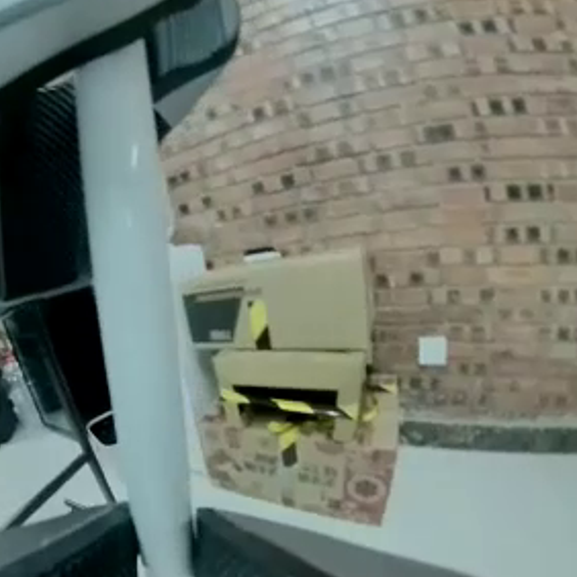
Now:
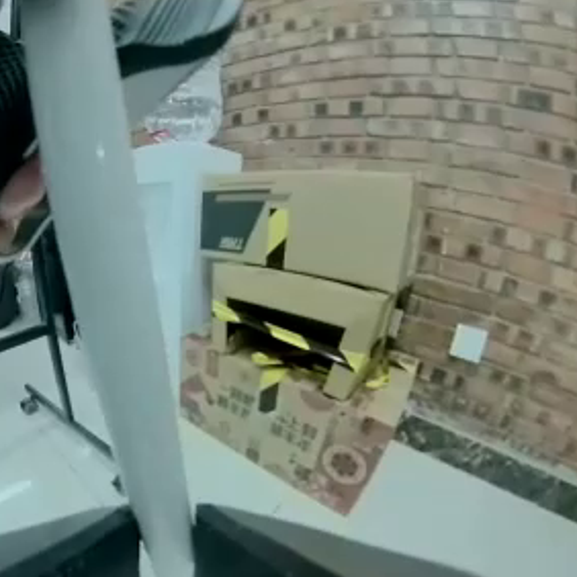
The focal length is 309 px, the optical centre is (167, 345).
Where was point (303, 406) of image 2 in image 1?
[319, 453]
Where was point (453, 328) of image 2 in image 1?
[416, 342]
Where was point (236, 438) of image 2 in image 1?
[269, 492]
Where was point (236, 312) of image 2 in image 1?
[243, 394]
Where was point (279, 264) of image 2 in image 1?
[267, 346]
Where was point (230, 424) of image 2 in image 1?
[261, 482]
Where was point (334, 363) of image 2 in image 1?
[336, 417]
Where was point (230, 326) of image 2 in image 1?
[240, 406]
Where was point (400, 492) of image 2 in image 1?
[412, 487]
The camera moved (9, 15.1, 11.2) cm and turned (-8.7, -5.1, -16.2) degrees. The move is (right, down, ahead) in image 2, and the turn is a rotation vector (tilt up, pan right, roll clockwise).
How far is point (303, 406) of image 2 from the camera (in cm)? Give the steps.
In image 1: (319, 453)
Lens distortion: too large to triangulate
Depth ≈ 65.3 cm
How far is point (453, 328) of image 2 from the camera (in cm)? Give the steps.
In image 1: (416, 342)
Lens distortion: too large to triangulate
Depth ≈ 66.8 cm
